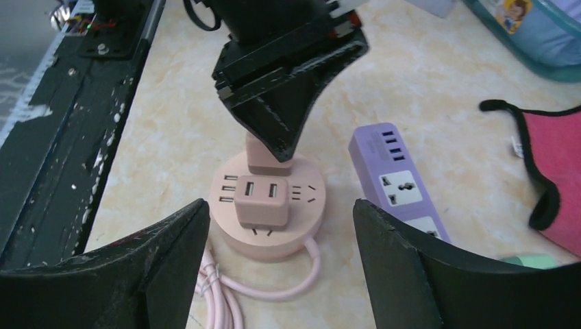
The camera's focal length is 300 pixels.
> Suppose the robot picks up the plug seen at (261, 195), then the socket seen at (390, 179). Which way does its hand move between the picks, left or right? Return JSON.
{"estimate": "right"}
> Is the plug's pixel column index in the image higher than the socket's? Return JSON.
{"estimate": "no"}
